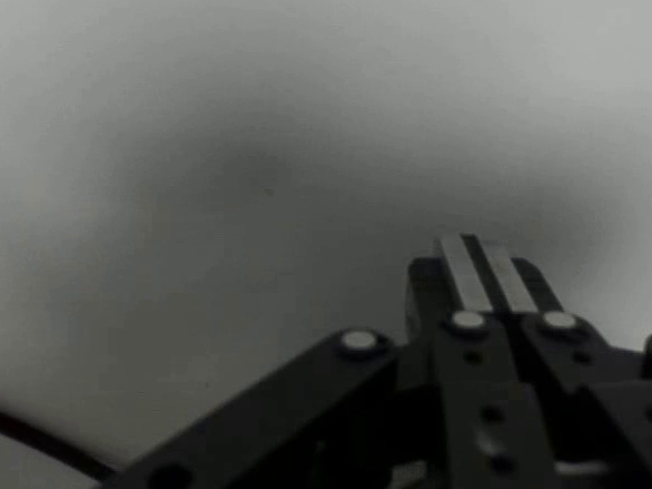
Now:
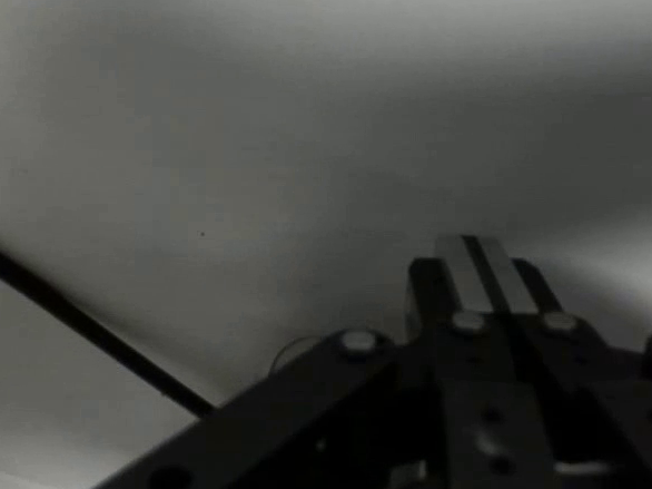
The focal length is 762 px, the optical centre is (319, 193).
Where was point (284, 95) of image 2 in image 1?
[267, 278]
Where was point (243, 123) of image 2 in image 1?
[238, 300]
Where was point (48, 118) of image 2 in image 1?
[81, 317]
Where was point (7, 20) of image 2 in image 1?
[49, 253]
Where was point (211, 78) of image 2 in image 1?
[211, 273]
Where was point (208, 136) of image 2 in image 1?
[211, 313]
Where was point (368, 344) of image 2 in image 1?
on the gripper
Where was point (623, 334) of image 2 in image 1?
hidden
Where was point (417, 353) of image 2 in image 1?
on the gripper
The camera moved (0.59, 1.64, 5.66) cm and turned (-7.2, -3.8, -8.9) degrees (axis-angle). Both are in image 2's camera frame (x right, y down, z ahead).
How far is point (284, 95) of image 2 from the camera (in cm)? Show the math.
In image 1: (267, 278)
Lens distortion: small
With the camera's turn undone = (267, 278) rotated by (7.2, 3.8, 8.9) degrees = (313, 177)
Disparity in y = 177 - 95 = 82 px
Pixels from centre = 177 - 193 = -16 px
Depth = (focal length * move down - pixels from centre * move ahead) / disparity = (762 * 1.64 - (-16) * 5.66) / 82 = (1249.68 - (-90.56)) / 82 = 1340.24 / 82 = 16.3 cm
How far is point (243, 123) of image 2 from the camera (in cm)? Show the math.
In image 1: (238, 300)
Lens distortion: small
With the camera's turn undone = (238, 300) rotated by (7.2, 3.8, 8.9) degrees = (281, 194)
Disparity in y = 194 - 123 = 71 px
Pixels from centre = 194 - 193 = 1 px
Depth = (focal length * move down - pixels from centre * move ahead) / disparity = (762 * 1.64 - 1 * 5.66) / 71 = (1249.68 - 5.66) / 71 = 1244.02 / 71 = 17.5 cm
